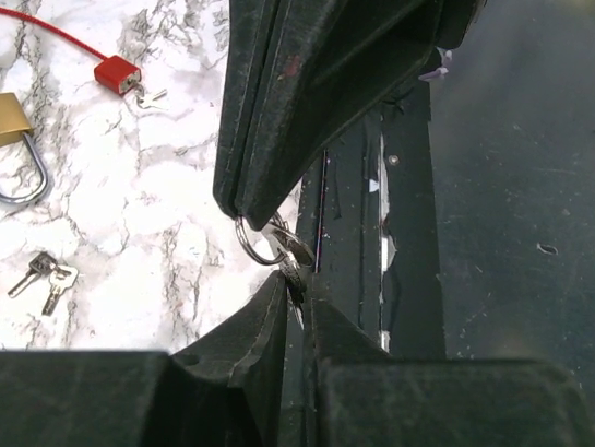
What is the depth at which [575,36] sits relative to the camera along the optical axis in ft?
2.17

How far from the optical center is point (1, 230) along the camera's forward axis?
1.184 ft

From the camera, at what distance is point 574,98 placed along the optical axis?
59.1 cm

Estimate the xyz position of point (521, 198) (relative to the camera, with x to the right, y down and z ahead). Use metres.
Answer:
(0.262, -0.030, 0.488)

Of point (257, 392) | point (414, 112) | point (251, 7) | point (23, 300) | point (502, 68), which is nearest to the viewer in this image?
point (257, 392)

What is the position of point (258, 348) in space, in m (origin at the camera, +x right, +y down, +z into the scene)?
(-0.008, 0.024, 0.083)

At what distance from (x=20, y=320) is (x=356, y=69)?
33.3 cm

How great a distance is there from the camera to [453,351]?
1.270ft

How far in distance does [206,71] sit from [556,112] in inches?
18.26

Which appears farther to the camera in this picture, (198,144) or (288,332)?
(198,144)

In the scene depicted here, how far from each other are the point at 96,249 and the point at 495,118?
48.4cm

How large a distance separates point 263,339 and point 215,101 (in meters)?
0.41

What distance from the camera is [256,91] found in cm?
9.7

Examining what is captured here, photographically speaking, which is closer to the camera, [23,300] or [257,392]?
[257,392]

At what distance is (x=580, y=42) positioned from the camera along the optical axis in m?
0.66

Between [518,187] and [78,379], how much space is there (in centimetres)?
54.1

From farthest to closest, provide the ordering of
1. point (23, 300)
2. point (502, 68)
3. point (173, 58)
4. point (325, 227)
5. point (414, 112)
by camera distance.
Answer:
point (502, 68), point (414, 112), point (173, 58), point (325, 227), point (23, 300)

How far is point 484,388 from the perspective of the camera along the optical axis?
0.03m

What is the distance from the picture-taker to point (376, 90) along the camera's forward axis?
126mm

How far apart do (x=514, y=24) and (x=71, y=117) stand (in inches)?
24.73

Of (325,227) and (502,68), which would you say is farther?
(502,68)

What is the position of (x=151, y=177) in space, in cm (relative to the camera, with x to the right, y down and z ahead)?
(-13.8, -4.3, 40.9)

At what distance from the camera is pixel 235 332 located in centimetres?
9.1
